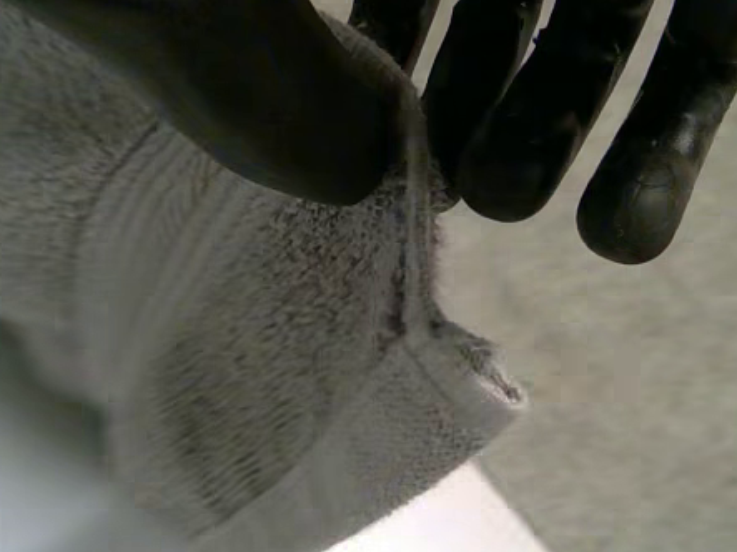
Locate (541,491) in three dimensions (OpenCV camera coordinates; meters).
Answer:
(0.192, 0.238, 0.715)

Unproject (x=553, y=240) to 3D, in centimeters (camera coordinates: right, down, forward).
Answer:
(19.5, -3.8, 67.8)

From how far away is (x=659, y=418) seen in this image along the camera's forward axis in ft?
2.16

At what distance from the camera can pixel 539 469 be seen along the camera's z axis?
713 millimetres

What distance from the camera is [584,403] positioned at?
68.6cm

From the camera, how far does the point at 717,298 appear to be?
0.62 meters

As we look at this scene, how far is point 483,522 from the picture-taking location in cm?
66.2

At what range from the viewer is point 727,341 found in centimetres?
62.5

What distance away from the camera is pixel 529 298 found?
2.278ft

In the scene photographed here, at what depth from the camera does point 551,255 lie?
0.68 metres

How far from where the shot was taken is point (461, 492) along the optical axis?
0.67 m

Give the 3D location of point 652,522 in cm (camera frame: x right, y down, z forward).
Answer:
(30.1, 26.2, 67.4)
